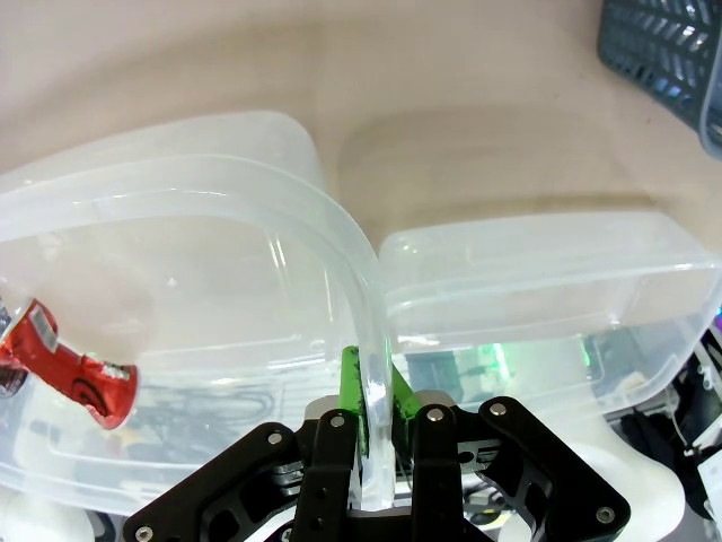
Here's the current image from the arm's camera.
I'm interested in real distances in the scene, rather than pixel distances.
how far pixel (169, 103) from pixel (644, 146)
375 mm.
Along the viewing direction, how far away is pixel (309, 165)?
284 mm.
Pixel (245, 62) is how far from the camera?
232 mm.
